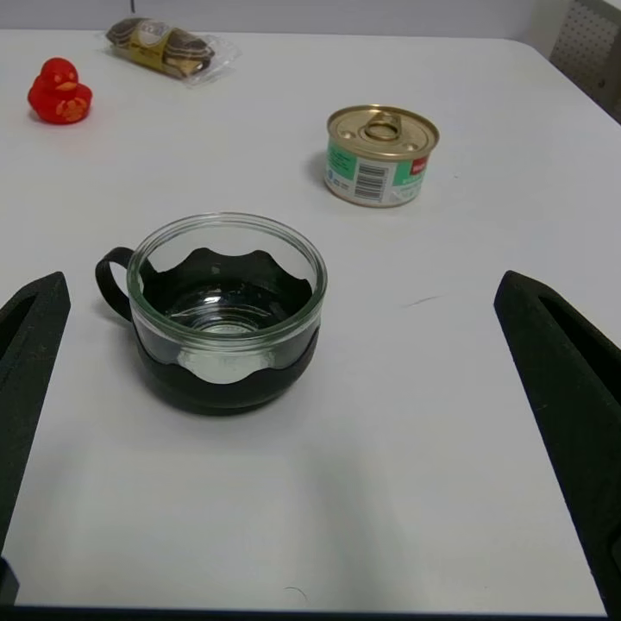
Question: Passing an item from the spot of the duck seen at [60, 97] to the spot of the cup seen at [225, 281], which image direction does it move: right or left?
Answer: right

Question: If the duck seen at [60, 97] and the cup seen at [225, 281] exchange spots in this image, where does the duck seen at [60, 97] sit relative to the cup seen at [225, 281], left or right?
Answer: right

Question: Scanning the photo from top to bottom, which of the cup seen at [225, 281] or the duck seen at [60, 97] would you reach first?
Answer: the duck

Question: If y increases upward from the bottom of the image, is the y of the cup seen at [225, 281] minus the y of the duck seen at [60, 97] positive or negative?
Answer: negative

Question: With a single light equally far from each, which of the cup seen at [225, 281] or the duck seen at [60, 97] would shade a bigger patch of the surface behind it?
Answer: the cup

Question: Would the duck seen at [60, 97] need a longer hook than the cup seen at [225, 281] to pull it in to the camera?
Answer: yes

